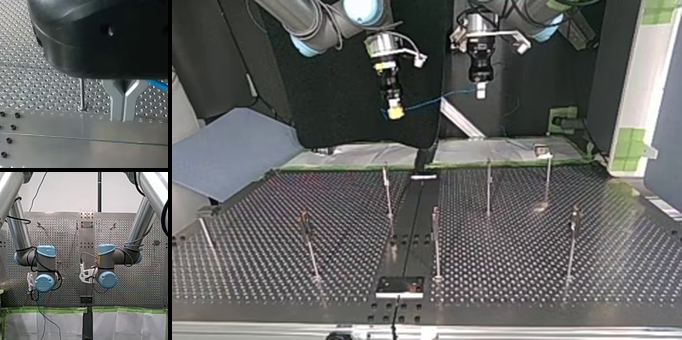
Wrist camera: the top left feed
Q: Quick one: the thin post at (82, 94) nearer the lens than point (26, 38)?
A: Yes
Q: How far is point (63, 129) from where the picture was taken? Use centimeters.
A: Looks like 55.2 centimeters.
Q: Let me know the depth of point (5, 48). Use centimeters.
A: Point (5, 48) sits about 72.6 centimeters away.
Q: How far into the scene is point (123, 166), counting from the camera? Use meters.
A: 0.495 meters or so.
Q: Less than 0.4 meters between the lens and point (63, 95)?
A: No
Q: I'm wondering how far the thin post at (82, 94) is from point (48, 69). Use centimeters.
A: The distance is about 14.5 centimeters.
